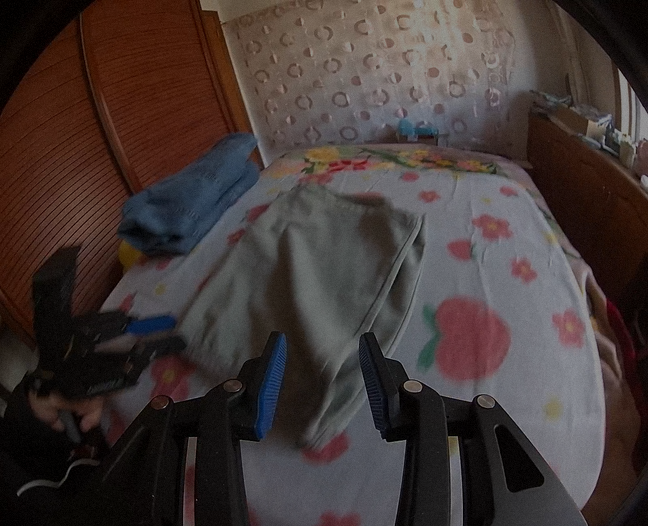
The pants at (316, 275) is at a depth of 26.5 centimetres.
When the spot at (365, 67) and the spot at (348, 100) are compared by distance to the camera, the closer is the spot at (365, 67).
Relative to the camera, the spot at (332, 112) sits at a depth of 171.5 centimetres.
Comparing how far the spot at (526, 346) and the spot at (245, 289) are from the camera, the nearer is the spot at (526, 346).
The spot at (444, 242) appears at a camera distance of 28.5 centimetres.
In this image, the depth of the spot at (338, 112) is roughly 170.9 centimetres.
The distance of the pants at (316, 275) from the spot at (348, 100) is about 194.2 centimetres.
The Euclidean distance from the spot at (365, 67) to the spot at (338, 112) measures 46.5 centimetres.
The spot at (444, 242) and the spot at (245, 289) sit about 24.3 centimetres from each other.
